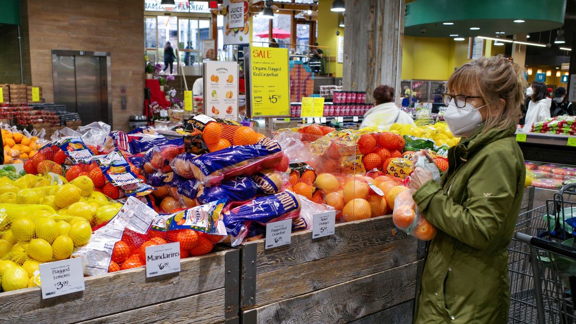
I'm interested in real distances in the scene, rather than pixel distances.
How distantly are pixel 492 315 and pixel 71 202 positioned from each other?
5.42ft

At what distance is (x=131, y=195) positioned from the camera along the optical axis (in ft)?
6.54

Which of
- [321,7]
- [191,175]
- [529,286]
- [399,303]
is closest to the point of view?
[191,175]

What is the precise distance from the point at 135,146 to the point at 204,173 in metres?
1.03

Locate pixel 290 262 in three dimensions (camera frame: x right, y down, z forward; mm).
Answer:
(10, 412, 1919)

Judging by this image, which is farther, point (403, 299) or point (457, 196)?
point (403, 299)

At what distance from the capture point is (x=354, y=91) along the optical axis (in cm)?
773

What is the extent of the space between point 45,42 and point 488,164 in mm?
9791

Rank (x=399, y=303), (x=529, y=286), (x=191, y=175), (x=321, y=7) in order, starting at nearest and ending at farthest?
(x=191, y=175), (x=399, y=303), (x=529, y=286), (x=321, y=7)

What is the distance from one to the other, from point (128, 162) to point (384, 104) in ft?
12.8

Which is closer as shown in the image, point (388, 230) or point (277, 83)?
point (388, 230)

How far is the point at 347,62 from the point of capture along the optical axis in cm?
809

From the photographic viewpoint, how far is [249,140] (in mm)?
2082

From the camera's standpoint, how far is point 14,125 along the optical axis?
5.50m

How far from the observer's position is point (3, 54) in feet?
32.9

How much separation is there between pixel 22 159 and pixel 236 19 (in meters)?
5.92

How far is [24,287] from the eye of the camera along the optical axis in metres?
1.39

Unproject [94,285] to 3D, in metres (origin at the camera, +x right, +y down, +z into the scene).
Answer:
(-0.59, 0.38, 1.43)

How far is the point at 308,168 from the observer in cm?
238

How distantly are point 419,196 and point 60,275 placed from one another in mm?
1198

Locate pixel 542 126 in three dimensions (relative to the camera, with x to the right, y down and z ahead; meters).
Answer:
(2.57, -0.36, 4.71)

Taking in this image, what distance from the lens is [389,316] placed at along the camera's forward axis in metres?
2.36

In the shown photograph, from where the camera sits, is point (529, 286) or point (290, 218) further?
point (529, 286)
